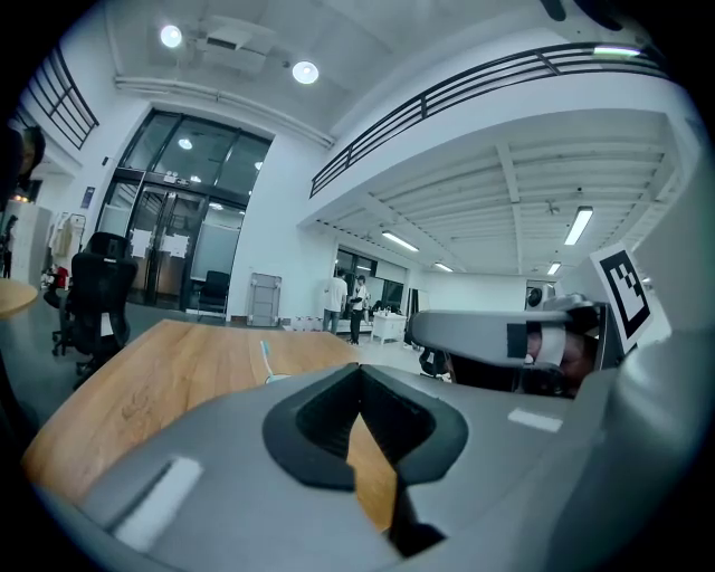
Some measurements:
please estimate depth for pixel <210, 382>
13.9 in from the camera.

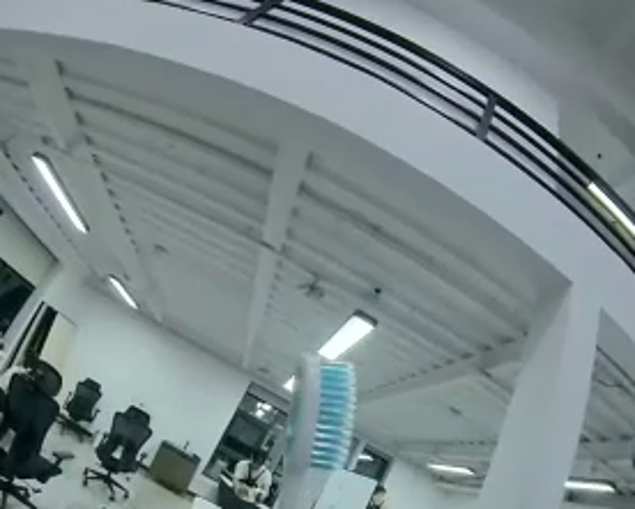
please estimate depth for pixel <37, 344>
195.3 in from the camera.

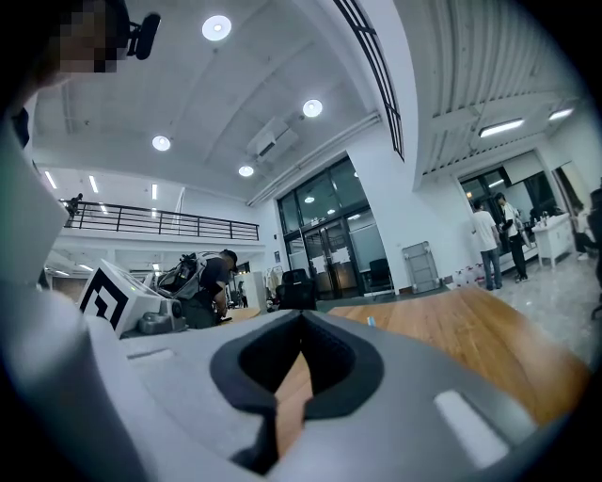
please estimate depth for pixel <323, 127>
166.3 in from the camera.

